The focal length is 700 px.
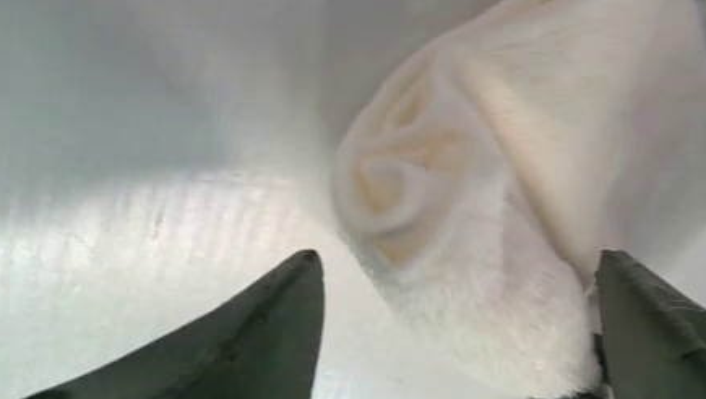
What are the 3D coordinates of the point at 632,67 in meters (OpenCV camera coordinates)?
(0.082, -0.039, 0.195)

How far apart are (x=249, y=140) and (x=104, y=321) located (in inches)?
2.04

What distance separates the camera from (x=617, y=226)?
0.235 metres

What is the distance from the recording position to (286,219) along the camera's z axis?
17.9 centimetres

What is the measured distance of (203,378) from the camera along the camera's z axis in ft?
0.285

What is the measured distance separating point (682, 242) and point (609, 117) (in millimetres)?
96

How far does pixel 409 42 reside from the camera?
0.561ft

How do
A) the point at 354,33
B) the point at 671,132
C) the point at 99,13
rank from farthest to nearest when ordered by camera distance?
1. the point at 671,132
2. the point at 354,33
3. the point at 99,13

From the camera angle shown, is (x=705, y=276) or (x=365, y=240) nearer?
(x=365, y=240)

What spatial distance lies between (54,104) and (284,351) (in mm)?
64

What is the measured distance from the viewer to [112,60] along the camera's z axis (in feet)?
0.461

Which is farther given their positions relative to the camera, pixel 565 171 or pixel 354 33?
pixel 565 171

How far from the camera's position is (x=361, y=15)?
161mm

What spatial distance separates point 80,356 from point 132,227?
1.31 inches

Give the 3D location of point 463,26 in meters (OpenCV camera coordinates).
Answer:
(0.028, -0.044, 0.173)

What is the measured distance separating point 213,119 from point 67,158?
29 mm

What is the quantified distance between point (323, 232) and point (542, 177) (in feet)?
0.208

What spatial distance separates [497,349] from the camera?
0.654 ft

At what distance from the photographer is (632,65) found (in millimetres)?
195

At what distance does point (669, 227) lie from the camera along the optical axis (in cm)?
25.6

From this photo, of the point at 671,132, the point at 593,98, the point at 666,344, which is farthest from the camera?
the point at 671,132

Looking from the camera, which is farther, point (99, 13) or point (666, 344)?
point (99, 13)

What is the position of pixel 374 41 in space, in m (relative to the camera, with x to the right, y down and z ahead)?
(0.005, -0.038, 0.166)
